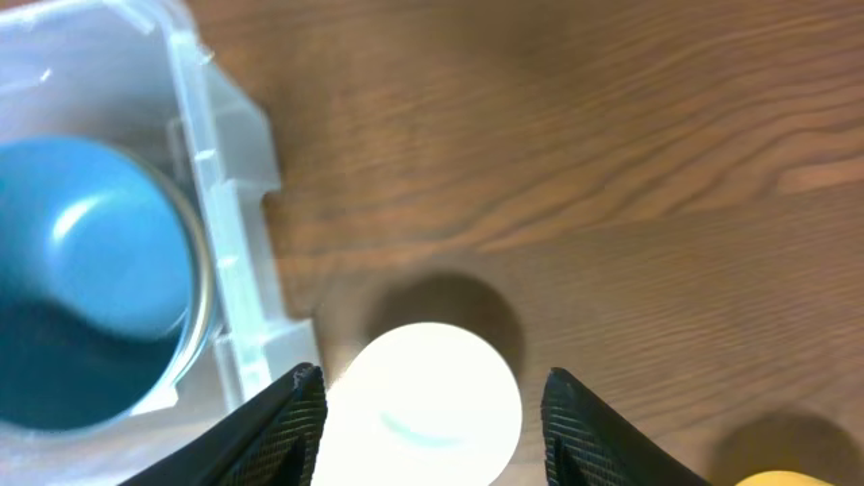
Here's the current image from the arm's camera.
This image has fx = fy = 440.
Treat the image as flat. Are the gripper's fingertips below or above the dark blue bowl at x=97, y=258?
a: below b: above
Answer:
a
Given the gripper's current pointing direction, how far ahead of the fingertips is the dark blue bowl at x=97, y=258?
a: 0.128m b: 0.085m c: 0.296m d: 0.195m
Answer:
d
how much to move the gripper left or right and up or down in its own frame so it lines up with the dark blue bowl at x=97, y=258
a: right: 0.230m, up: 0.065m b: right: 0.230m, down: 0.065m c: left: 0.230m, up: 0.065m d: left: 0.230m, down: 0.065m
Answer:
d
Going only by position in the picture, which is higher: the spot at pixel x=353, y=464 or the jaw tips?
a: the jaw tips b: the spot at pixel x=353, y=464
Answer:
a
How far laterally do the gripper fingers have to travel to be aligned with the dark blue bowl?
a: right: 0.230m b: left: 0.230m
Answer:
b
